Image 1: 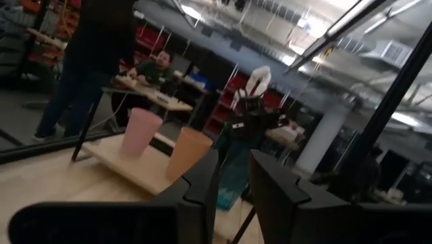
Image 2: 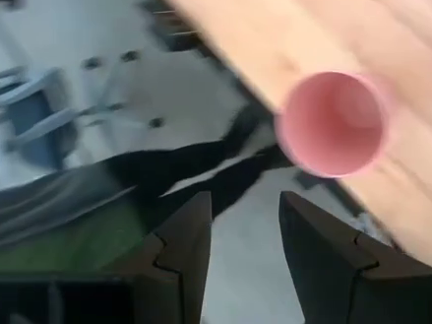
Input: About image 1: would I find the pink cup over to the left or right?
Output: left
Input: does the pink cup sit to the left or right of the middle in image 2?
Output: right
